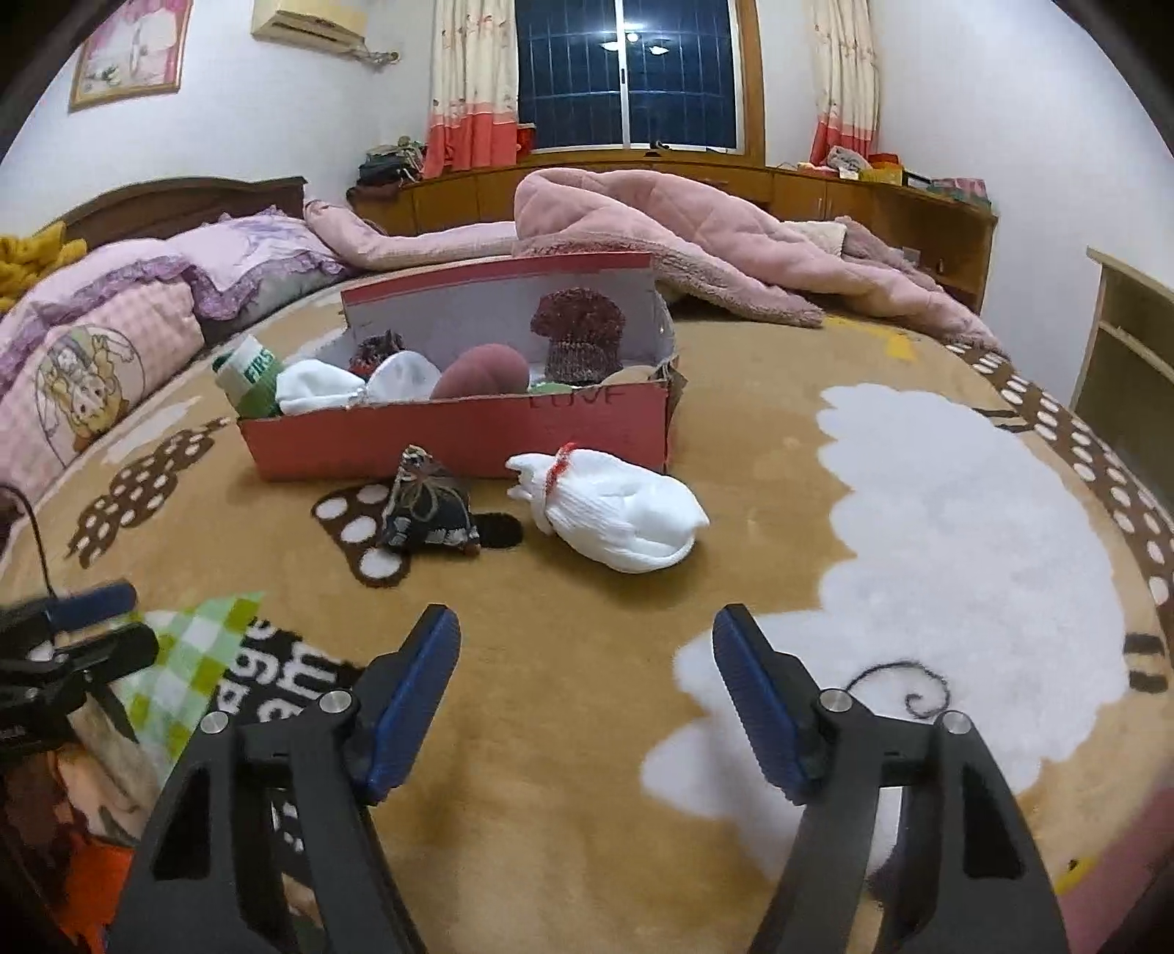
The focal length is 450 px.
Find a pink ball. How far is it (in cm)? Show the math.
Pixel: (486, 369)
Opposite edges: (443, 372), (528, 367)
Size in the image = √((528 - 443)² + (372 - 367)²) = 85 px
True size ≈ 4.5 cm
Distance from the camera = focal length × true size / size in the image = 450 × 4.5 / 85 = 23.8 cm
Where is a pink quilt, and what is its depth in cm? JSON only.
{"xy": [727, 236], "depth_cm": 49.5}
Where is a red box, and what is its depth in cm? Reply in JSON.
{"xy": [450, 310], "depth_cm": 33.9}
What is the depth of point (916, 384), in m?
0.31
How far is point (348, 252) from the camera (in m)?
1.02
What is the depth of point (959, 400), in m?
0.29
